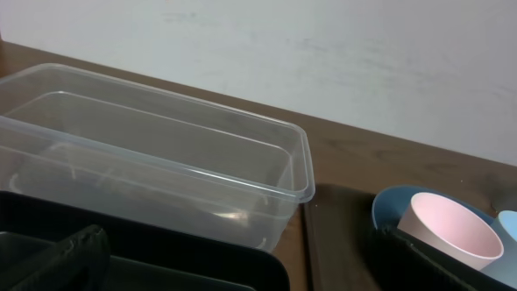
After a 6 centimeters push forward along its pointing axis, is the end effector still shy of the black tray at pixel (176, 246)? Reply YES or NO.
YES

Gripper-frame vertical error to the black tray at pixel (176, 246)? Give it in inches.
down 4.6

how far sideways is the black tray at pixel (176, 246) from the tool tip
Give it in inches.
left 2.1

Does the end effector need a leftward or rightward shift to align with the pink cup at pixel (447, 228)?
right

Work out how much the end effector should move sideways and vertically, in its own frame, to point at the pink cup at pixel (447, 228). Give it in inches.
right 8.1 and down 5.0

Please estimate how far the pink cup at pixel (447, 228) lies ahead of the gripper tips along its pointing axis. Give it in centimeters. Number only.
14.0

